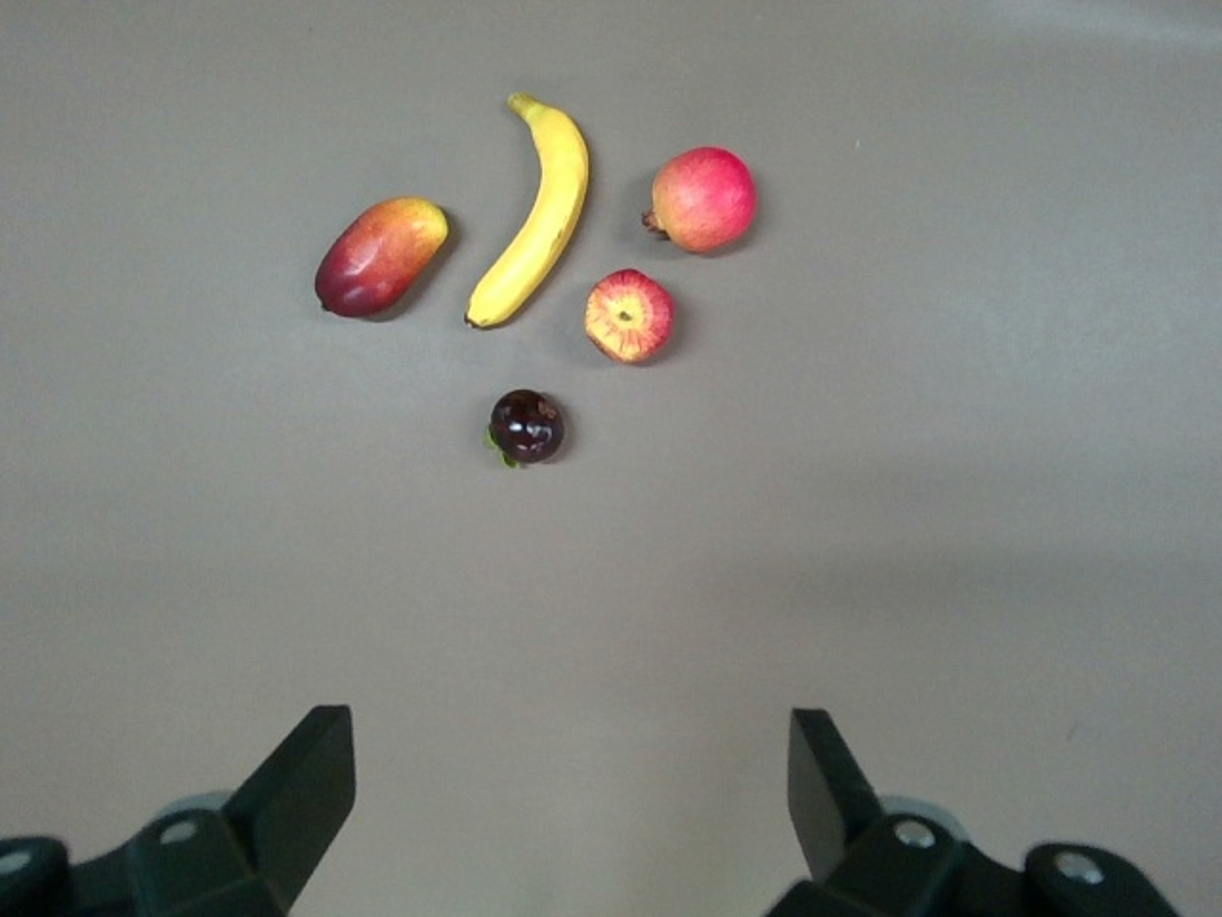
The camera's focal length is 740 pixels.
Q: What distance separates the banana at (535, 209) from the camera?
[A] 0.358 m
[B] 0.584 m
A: B
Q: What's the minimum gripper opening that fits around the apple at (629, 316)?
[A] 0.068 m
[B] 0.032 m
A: A
